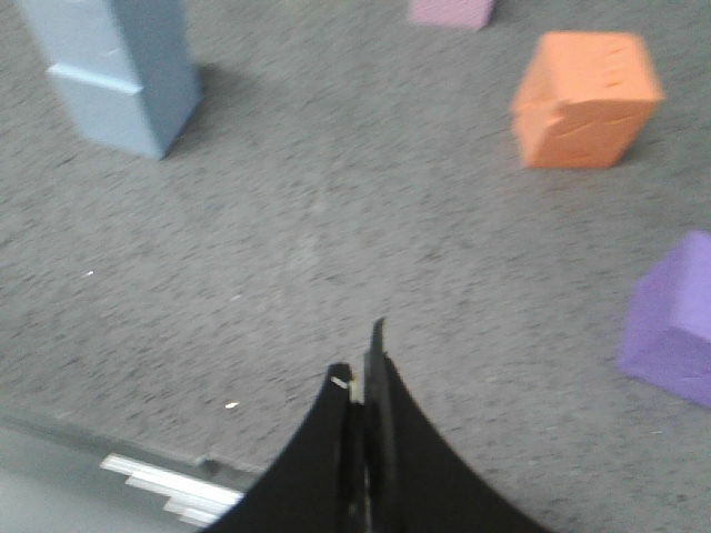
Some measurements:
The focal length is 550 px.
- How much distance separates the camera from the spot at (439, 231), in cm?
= 34.7
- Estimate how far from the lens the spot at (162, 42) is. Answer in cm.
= 33.3
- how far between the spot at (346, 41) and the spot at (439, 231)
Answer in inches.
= 7.5
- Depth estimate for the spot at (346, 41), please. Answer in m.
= 0.441
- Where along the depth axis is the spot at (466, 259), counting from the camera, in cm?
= 33.7
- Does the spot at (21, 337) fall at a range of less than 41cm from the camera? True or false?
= true
